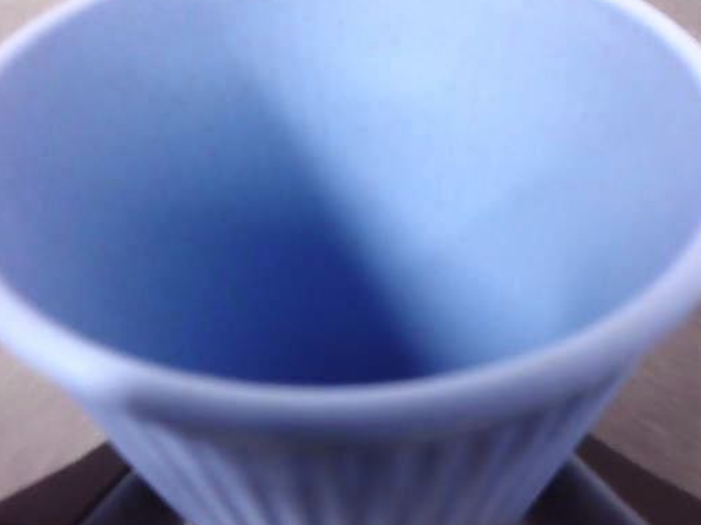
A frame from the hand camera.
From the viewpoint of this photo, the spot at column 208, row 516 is 7.0 cm away.
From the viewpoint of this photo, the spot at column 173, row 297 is 10.4 cm away.
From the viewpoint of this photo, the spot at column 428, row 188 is 11.0 cm away.
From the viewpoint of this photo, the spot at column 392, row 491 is 5.6 cm away.
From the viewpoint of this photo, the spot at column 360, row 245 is 12.3 cm away.
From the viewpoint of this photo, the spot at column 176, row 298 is 10.5 cm away.
